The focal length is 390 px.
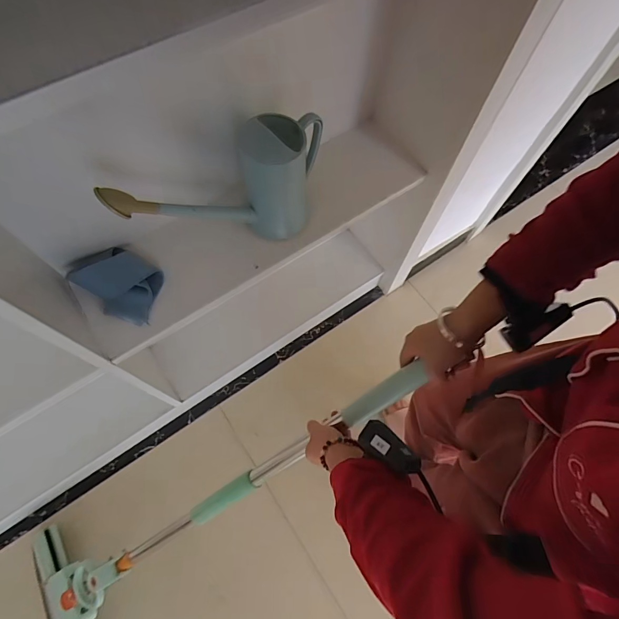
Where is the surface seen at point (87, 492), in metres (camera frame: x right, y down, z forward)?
(-0.658, 0.542, 1.147)

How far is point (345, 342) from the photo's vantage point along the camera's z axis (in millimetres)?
1361

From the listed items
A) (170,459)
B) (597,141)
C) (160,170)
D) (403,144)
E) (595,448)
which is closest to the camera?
(595,448)

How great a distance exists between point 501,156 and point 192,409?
3.804ft

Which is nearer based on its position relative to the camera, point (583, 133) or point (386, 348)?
point (386, 348)

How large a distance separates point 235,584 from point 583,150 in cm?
225.5

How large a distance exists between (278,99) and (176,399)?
2.711 ft

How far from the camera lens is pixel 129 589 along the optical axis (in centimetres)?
99.5

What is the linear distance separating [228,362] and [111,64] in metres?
0.976

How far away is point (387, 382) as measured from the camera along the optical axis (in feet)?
1.661

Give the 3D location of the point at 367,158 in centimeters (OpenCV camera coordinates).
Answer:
(13.7, -36.0, 92.1)

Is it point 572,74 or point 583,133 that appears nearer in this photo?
point 572,74

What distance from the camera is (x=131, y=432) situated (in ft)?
3.864

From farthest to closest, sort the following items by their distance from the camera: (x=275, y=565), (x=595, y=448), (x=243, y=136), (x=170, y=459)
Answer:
(x=170, y=459) → (x=275, y=565) → (x=243, y=136) → (x=595, y=448)

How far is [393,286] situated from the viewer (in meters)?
1.439

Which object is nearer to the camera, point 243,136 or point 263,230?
point 243,136

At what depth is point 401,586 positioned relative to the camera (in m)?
0.280

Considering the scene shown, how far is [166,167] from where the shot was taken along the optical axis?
2.353ft

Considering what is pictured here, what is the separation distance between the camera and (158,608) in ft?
3.284

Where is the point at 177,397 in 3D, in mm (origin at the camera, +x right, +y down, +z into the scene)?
(-384, 256, 1123)

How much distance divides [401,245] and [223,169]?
64.7 cm

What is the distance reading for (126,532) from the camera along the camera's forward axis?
1069 millimetres

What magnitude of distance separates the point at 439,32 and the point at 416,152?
30.4 cm
